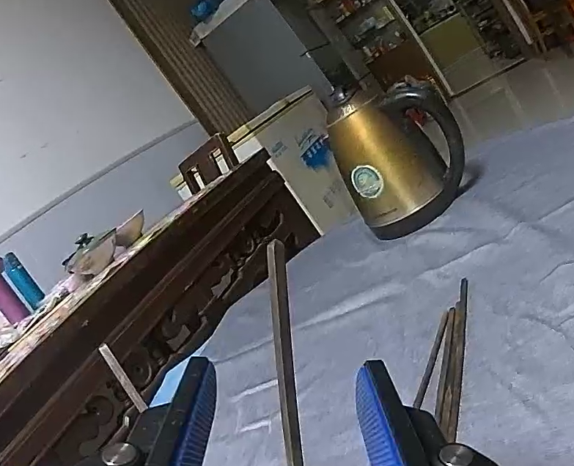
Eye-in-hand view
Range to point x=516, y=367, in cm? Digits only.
30.6
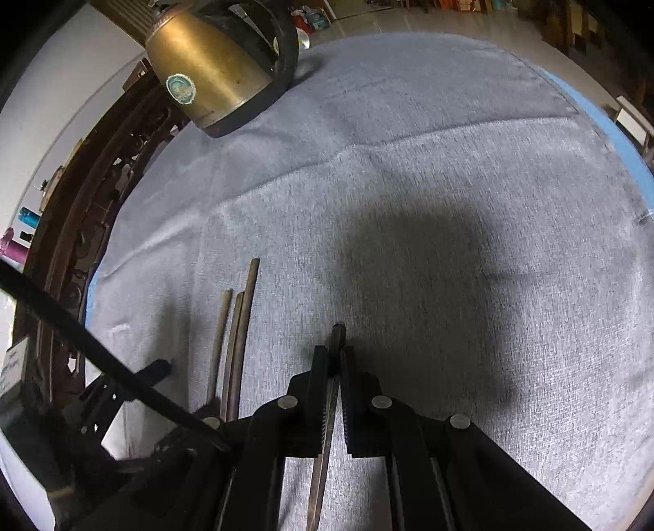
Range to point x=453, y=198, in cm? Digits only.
12.9
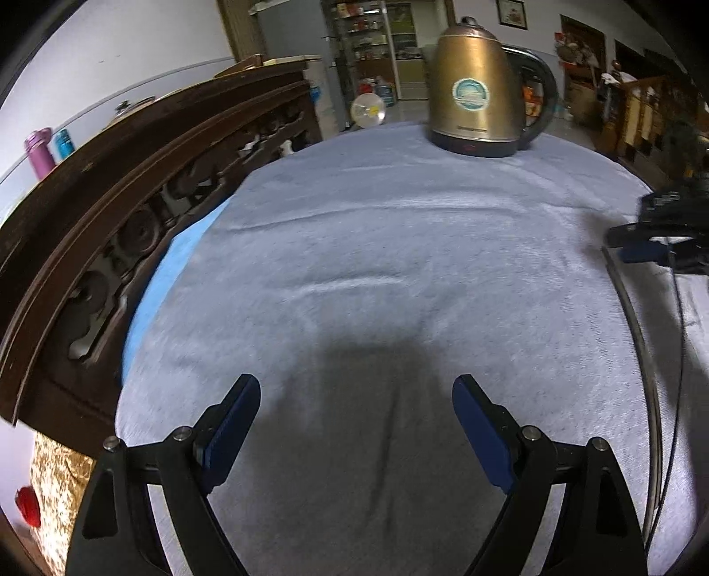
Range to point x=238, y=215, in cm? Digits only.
32.0
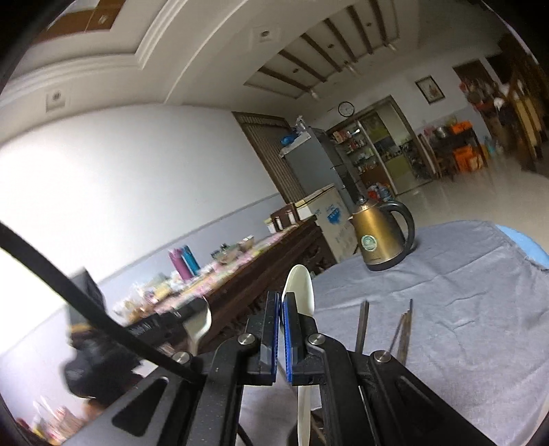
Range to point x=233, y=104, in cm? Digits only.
267.3
